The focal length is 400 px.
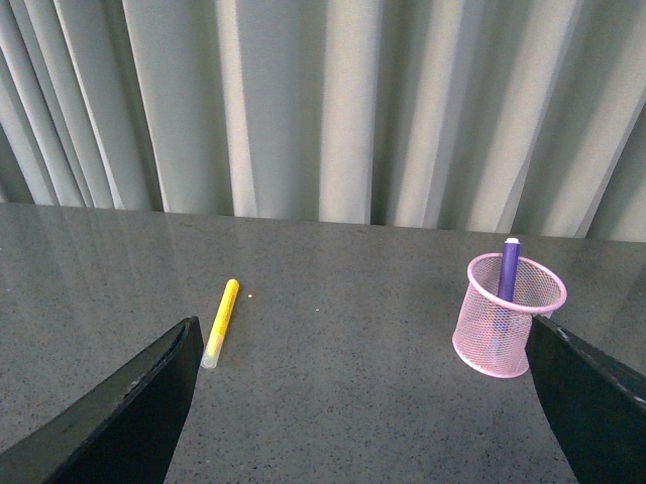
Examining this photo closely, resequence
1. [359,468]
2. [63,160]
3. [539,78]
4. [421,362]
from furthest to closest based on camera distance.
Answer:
[63,160]
[539,78]
[421,362]
[359,468]

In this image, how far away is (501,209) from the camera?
2.108 ft

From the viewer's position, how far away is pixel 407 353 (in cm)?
42.7

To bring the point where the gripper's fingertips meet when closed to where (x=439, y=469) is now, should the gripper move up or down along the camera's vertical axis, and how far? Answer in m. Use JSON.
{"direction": "down", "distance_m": 0.156}

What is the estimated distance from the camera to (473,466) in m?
0.32

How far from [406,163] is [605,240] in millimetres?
368

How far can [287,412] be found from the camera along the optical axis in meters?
0.36

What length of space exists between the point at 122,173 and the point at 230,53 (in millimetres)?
270

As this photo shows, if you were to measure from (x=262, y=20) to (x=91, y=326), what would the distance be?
42.8cm

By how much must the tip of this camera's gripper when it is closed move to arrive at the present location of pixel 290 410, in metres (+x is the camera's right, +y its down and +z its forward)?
(-0.038, 0.125, 0.259)

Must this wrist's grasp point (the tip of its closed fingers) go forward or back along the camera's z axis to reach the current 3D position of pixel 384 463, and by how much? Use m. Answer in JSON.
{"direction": "forward", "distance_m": 0.220}

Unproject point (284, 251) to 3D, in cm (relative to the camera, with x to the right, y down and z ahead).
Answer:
(-5.7, 0.5, 59.7)

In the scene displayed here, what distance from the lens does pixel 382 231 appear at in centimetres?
66.6

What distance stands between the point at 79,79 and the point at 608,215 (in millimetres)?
845

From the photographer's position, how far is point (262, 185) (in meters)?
0.64

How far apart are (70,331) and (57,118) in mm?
348

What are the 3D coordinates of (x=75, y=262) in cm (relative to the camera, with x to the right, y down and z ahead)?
(-34.5, 2.0, 55.6)

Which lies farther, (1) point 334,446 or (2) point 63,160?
(2) point 63,160

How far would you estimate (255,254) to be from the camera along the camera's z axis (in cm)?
58.8

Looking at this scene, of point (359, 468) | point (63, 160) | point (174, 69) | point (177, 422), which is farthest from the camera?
point (63, 160)

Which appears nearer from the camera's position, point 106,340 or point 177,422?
point 177,422

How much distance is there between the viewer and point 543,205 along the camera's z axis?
678mm

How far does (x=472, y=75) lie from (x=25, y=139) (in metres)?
0.69

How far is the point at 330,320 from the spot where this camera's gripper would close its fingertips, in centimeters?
37.3

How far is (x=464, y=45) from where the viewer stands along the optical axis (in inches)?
20.53

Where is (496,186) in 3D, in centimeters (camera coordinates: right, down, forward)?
(27.2, -9.7, 62.9)

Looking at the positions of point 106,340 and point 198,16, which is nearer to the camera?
point 106,340
